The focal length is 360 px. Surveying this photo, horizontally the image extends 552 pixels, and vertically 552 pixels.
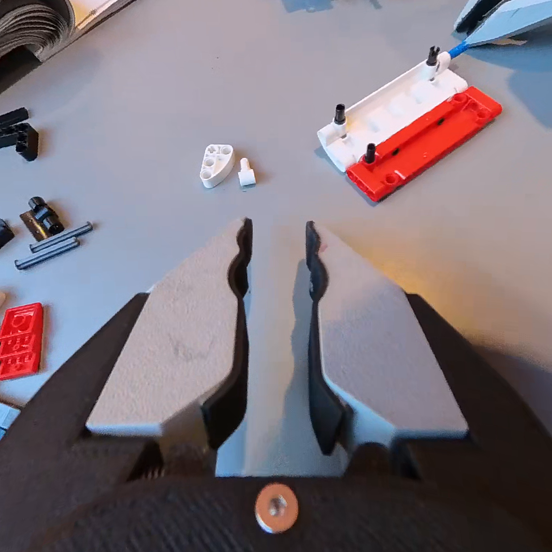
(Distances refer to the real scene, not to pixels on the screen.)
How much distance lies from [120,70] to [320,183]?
0.526 feet

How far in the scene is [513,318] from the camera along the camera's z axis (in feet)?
0.514

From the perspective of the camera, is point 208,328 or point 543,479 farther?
point 208,328

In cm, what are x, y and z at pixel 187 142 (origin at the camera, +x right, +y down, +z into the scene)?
(-5.2, -7.9, 20.7)

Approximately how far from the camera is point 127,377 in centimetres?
7.4

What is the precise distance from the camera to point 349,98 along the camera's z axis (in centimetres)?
20.7

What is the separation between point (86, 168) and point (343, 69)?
165mm

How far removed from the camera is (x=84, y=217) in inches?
7.68

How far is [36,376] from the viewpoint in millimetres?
168

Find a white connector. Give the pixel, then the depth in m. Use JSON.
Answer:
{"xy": [246, 172], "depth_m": 0.187}

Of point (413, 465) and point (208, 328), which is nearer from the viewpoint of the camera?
point (413, 465)

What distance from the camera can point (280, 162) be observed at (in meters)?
0.196

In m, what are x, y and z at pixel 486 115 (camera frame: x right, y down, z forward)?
(0.111, -0.086, 0.185)

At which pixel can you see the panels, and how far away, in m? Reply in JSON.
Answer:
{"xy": [409, 129], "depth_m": 0.185}

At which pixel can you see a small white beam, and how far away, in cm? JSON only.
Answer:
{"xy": [217, 165], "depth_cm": 19.0}

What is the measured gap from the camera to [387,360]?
0.253ft

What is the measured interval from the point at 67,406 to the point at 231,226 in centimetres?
7.3

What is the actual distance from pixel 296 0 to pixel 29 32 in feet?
0.584

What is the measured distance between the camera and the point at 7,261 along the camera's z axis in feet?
0.624
